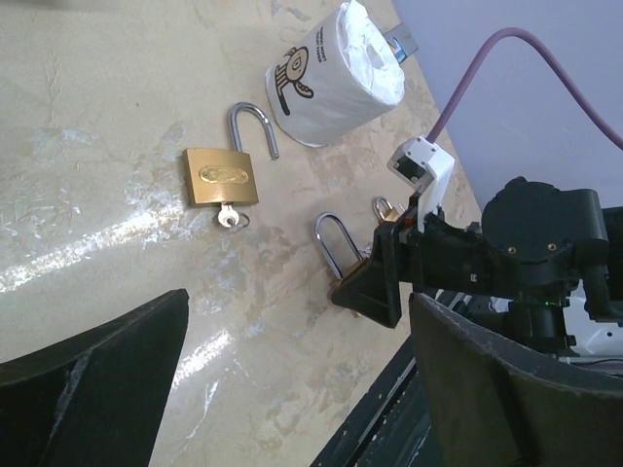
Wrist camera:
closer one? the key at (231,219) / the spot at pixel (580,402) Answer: the spot at pixel (580,402)
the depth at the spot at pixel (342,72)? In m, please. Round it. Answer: 0.35 m
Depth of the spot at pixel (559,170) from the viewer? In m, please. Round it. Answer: 0.68 m
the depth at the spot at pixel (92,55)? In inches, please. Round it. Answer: 12 in
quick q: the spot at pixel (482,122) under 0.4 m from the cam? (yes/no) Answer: no
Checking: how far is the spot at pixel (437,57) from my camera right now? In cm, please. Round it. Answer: 73 cm
